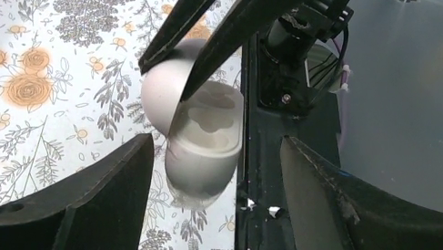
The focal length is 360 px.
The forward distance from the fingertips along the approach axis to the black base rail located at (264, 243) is 4 centimetres.
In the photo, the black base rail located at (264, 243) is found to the right of the gripper.
